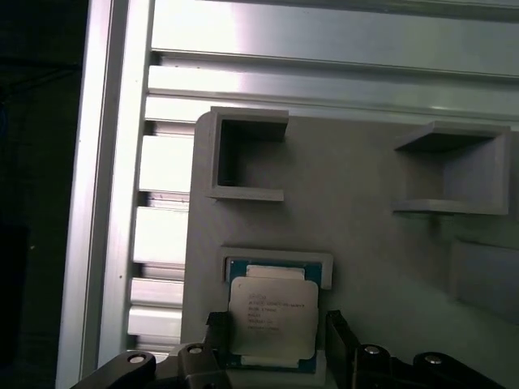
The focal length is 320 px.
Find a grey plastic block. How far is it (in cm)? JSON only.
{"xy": [456, 162], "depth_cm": 16.0}
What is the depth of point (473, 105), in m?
0.181
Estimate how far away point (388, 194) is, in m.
0.172
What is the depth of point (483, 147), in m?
0.141
